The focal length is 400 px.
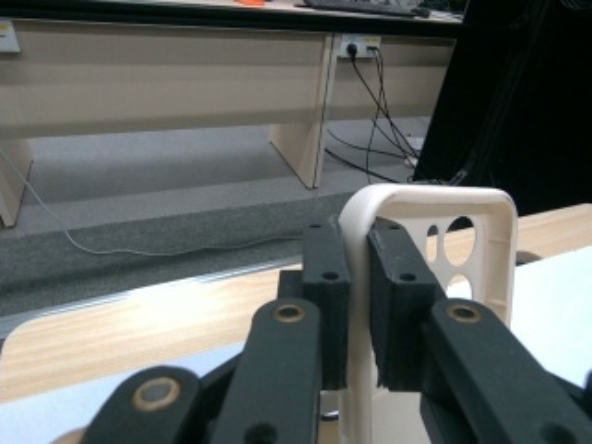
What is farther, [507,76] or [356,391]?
[507,76]

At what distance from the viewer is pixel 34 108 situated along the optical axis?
52.11 inches

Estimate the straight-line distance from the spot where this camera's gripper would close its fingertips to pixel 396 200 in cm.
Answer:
2.6

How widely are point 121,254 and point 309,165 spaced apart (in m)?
0.865

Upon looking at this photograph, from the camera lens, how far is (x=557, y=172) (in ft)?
4.002

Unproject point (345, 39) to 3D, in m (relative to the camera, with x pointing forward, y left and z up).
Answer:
(1.485, -0.184, 0.679)

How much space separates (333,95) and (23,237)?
1261 millimetres

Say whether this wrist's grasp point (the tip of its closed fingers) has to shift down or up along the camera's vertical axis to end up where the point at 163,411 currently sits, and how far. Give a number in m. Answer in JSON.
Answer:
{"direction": "down", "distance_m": 0.017}

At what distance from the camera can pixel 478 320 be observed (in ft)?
0.218

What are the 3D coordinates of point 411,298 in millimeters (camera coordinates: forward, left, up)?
(76, -22, -15)

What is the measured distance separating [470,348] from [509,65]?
4.850 feet

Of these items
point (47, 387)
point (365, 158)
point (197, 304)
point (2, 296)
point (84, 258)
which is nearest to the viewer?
point (47, 387)

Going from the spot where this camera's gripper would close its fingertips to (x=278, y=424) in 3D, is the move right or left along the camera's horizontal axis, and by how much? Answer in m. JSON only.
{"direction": "left", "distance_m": 0.018}

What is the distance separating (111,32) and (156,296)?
117.3cm

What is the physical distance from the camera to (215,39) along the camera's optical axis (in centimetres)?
137.6

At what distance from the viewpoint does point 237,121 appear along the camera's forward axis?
1585mm

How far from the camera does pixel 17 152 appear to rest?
1.698m

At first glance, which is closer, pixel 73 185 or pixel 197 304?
pixel 197 304

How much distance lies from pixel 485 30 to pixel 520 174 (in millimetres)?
492

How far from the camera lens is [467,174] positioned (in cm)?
149.2

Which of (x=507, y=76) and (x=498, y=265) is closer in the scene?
(x=498, y=265)

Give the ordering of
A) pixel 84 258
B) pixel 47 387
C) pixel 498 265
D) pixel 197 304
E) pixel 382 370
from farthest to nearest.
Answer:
pixel 84 258, pixel 197 304, pixel 47 387, pixel 498 265, pixel 382 370

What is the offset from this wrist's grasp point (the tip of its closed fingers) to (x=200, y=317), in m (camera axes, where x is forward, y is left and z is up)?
(0.267, 0.104, -0.082)

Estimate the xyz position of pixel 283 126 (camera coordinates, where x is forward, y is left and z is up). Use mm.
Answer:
(2018, 58, 477)

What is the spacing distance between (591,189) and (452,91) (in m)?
0.543

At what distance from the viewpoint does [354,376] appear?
0.102 m

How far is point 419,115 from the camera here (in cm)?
181.6
